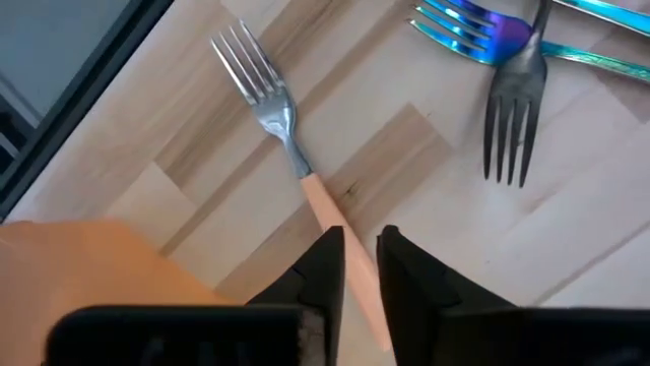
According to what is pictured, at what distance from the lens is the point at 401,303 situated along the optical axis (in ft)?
0.246

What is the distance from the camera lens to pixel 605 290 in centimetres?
17.5

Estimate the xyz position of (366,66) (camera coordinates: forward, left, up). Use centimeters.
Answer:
(18.1, -2.1, 6.5)

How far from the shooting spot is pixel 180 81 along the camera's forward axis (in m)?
0.198

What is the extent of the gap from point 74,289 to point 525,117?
242 millimetres

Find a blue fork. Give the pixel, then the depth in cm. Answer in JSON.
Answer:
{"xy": [472, 28], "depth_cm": 16.7}

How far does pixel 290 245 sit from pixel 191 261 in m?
0.068

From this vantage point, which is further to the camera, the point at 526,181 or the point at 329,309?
the point at 526,181

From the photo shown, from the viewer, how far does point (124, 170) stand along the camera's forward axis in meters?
0.211

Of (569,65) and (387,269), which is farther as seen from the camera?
(569,65)

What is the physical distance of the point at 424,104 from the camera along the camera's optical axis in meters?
0.178

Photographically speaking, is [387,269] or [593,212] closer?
[387,269]

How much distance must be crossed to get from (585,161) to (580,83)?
0.130 feet

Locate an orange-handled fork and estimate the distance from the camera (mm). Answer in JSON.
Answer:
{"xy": [274, 116], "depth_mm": 190}

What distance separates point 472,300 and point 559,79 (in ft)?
0.521

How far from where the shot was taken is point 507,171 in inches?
6.90

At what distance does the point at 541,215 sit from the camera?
175 mm

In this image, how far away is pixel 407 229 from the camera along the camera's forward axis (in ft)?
0.616

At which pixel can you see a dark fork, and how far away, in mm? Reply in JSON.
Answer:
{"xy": [513, 112], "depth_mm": 170}

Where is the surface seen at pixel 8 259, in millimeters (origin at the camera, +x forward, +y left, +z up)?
(160, 158, -37)
